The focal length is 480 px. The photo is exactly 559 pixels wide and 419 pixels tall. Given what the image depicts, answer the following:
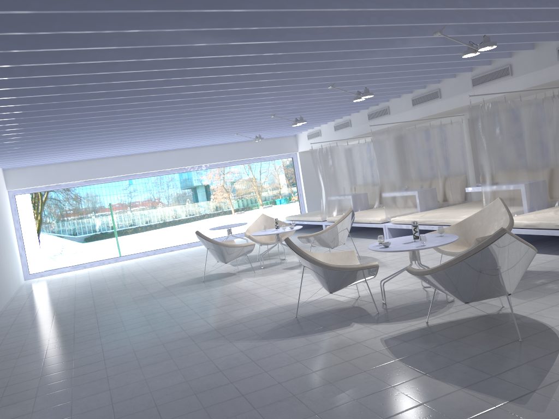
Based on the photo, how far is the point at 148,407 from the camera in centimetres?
305

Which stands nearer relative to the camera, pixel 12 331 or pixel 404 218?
pixel 12 331

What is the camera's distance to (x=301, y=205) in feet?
43.5

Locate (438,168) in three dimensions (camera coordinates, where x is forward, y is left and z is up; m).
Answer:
(8.59, -2.82, 0.73)

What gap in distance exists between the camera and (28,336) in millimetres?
5417

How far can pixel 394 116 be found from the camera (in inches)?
356

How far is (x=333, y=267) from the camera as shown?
4.14 m

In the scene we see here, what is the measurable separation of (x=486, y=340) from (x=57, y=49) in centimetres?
362

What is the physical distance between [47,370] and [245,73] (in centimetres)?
337

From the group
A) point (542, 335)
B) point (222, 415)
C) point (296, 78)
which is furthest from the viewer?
point (296, 78)

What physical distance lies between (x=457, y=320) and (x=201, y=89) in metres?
3.71

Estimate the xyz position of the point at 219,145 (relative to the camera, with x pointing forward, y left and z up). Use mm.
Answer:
(12223, 1523, 1606)

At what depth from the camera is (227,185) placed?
46.4 feet

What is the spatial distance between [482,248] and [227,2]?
235 centimetres

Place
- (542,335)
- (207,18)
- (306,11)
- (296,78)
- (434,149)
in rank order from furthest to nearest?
(434,149), (296,78), (306,11), (207,18), (542,335)

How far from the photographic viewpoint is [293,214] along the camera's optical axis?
49.1ft

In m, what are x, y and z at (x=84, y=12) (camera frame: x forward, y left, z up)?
(2.88, 1.16, 1.18)

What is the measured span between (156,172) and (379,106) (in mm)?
5550

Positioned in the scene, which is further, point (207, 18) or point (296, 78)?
point (296, 78)

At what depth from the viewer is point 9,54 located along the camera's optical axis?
11.9 feet

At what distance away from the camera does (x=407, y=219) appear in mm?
7620

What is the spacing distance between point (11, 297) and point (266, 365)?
6860mm

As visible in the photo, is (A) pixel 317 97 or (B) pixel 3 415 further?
(A) pixel 317 97
